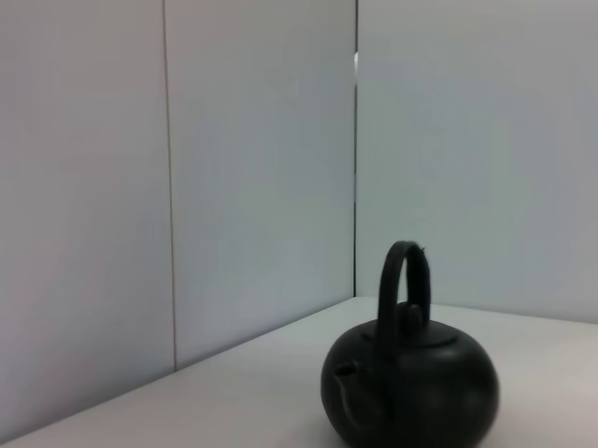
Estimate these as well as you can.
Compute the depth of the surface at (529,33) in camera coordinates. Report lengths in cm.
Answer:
77.7 cm.
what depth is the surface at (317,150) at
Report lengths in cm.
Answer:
83.8 cm.
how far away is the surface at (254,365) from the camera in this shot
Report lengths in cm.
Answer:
63.7 cm.
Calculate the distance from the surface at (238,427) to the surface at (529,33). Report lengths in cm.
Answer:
63.8 cm.
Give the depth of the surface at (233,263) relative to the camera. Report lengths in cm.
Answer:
70.0 cm.
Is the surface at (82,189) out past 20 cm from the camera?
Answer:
Yes.
